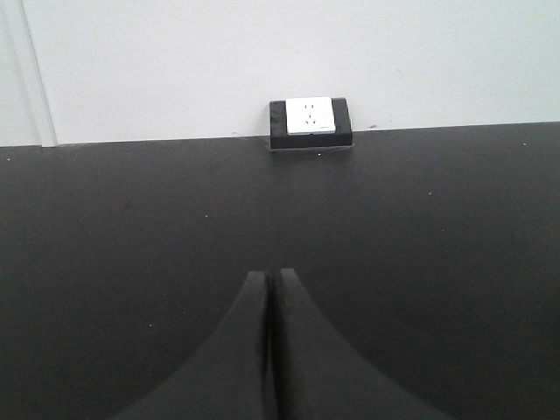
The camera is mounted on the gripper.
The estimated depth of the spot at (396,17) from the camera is 75.5 cm.
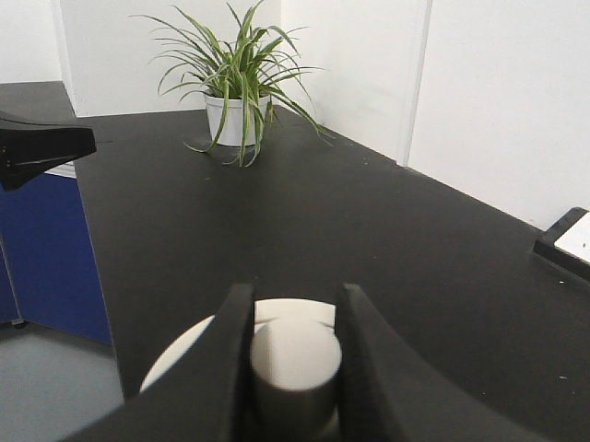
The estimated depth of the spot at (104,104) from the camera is 139.3 cm.
